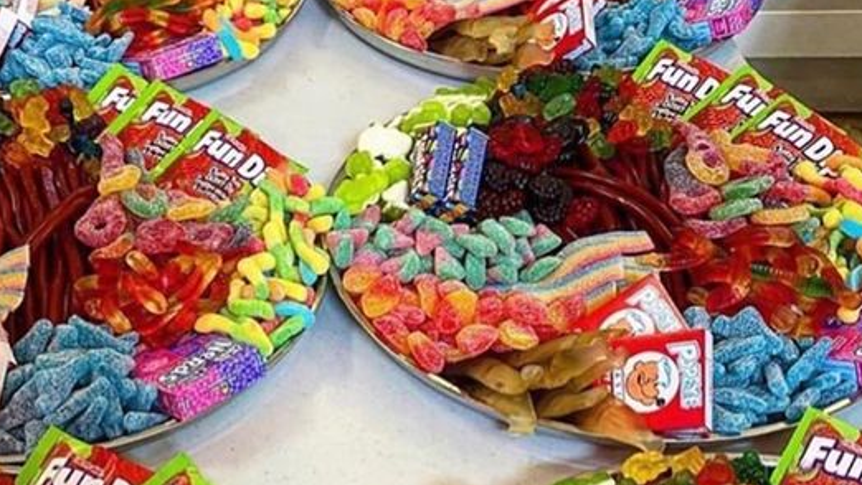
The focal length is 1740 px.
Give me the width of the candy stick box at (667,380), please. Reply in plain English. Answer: Edge to edge, the candy stick box at (667,380) spans 6.3 centimeters.
